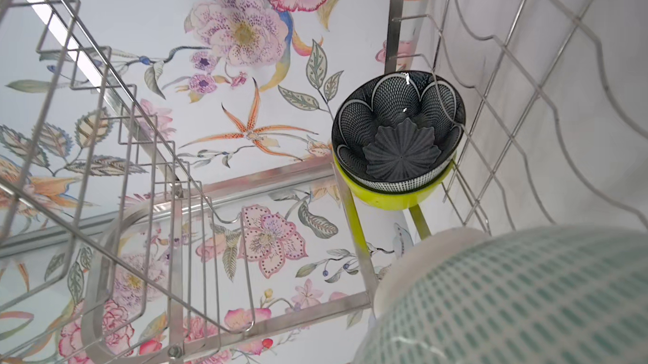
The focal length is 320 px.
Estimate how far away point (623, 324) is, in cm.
4.5
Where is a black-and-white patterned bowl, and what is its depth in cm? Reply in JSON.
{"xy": [399, 97], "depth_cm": 30.5}
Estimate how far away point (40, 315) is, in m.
0.66
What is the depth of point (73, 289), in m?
0.68
